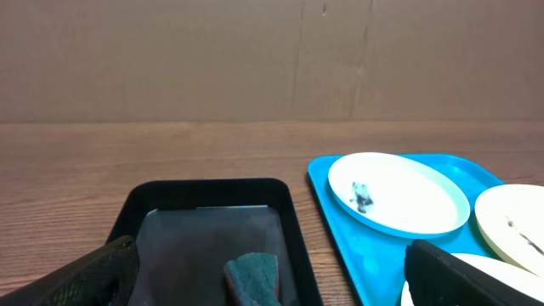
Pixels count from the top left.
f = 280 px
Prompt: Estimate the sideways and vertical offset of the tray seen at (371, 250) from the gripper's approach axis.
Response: Right 0.113 m; down 0.167 m.

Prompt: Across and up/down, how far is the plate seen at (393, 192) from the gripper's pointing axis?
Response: Right 0.181 m; down 0.161 m.

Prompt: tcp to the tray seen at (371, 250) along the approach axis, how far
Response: 0.166 m.

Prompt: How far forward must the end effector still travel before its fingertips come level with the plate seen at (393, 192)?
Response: 0.275 m.

